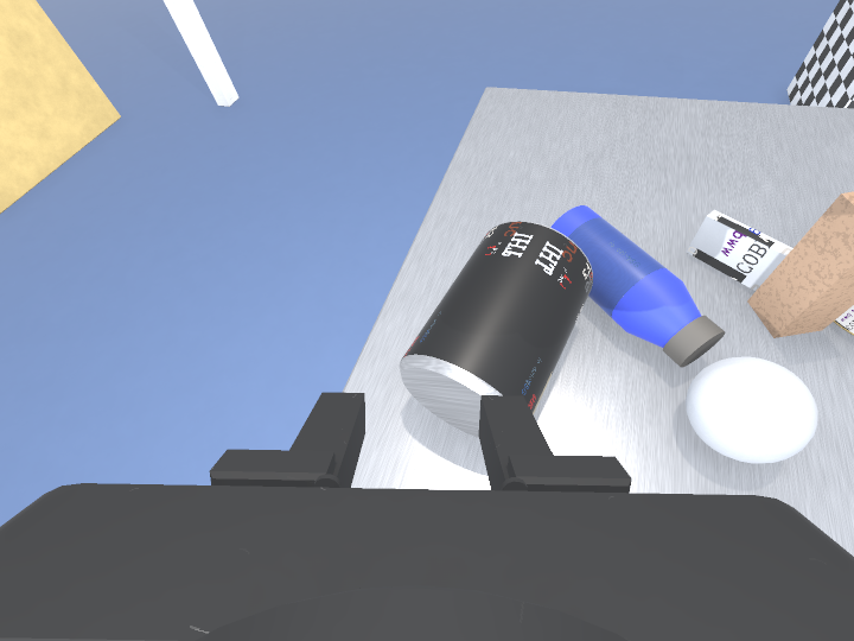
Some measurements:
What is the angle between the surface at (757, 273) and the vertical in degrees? 0
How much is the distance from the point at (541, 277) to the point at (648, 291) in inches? 3
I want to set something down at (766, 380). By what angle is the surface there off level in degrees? 9
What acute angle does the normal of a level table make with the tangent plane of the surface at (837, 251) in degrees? 0
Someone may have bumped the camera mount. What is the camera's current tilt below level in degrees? 55
